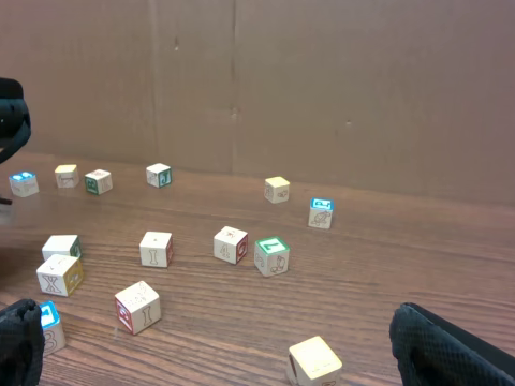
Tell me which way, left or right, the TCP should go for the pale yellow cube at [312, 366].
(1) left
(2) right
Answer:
(2) right
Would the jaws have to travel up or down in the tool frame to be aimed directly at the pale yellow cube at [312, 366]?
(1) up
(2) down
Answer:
(2) down
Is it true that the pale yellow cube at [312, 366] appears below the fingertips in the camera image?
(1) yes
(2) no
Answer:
(1) yes
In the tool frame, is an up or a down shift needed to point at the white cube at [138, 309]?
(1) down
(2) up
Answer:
(1) down
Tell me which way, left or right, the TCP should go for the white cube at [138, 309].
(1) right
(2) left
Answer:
(2) left
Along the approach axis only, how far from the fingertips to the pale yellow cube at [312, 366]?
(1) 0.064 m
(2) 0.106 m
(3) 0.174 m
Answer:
(2) 0.106 m
